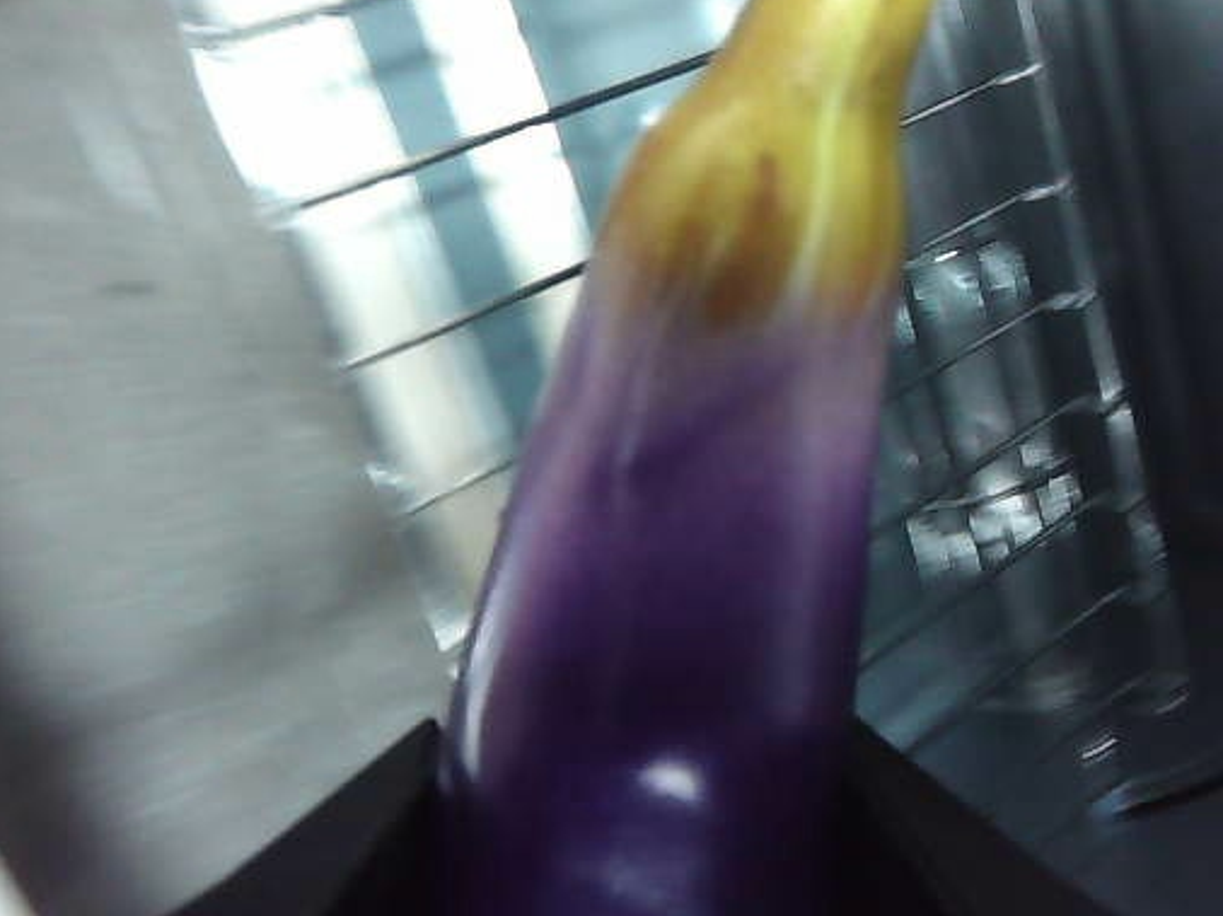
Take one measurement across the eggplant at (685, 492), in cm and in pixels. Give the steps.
True span: about 3.0 cm
Endpoints: (517, 477), (866, 509)
Span in the image = sqrt((866 - 517)^2 + (509 - 477)^2) = 350 px
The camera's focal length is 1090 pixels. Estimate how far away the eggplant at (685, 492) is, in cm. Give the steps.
Depth = focal length * true span / span in the image = 1090 * 3.0 / 350 = 9.3 cm
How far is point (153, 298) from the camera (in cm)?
21.5
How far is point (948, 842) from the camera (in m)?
0.090
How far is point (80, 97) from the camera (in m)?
0.206
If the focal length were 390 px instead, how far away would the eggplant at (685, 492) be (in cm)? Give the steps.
Depth = focal length * true span / span in the image = 390 * 3.0 / 350 = 3.3 cm
